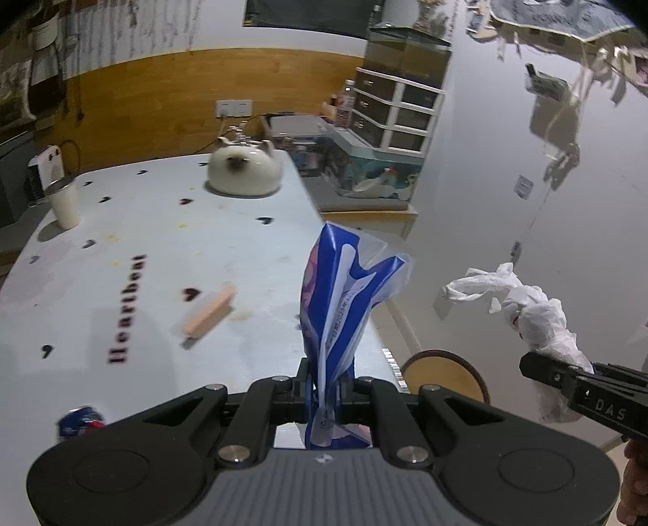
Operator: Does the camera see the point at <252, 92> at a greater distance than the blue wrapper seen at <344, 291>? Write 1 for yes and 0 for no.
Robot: 1
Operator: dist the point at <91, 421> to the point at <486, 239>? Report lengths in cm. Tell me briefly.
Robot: Best guess: 102.5 cm.
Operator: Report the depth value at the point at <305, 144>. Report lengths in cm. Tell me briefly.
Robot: The camera is 109.5 cm from the point at <305, 144>.
